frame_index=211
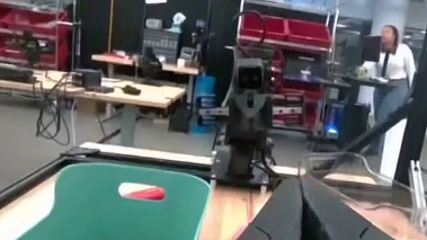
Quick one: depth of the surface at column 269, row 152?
About 90.9 centimeters from the camera.

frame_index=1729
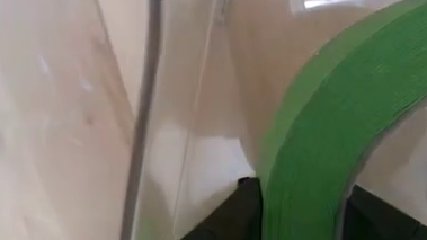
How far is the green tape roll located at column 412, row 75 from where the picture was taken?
Maybe 7.8 centimeters.

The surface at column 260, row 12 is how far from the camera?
Roughly 15.1 centimeters.

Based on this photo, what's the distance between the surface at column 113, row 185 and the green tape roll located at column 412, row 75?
Close to 13.3 centimeters.

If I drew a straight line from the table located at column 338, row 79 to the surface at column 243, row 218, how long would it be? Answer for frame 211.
approx 375.7 centimeters

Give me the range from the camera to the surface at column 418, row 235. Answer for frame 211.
Maybe 58.4 centimeters.

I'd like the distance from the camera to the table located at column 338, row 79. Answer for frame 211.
I'd say 406.7 centimeters.

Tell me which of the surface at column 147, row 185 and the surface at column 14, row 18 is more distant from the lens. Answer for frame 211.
My answer is the surface at column 14, row 18.

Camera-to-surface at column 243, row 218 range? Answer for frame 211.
Depth: 63.7 centimeters.

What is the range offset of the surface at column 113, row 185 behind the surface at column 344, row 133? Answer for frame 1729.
That's about 8.7 centimeters.

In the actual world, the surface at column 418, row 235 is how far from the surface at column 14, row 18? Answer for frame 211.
504.6 centimeters or so.

